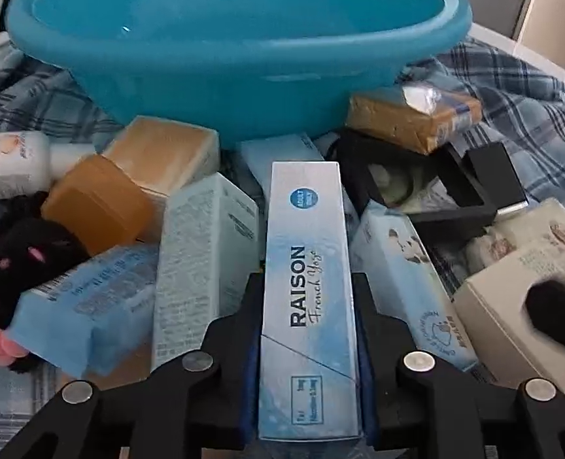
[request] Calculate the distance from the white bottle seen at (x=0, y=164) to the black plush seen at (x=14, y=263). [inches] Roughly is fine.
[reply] about 3 in
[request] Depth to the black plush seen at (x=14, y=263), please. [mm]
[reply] about 146 mm
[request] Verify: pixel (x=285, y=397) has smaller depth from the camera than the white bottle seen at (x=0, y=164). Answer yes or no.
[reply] yes
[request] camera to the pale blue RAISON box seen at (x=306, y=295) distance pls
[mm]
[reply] about 99 mm
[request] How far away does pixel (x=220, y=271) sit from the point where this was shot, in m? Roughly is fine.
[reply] about 0.12 m
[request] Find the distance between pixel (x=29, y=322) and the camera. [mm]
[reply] about 119 mm
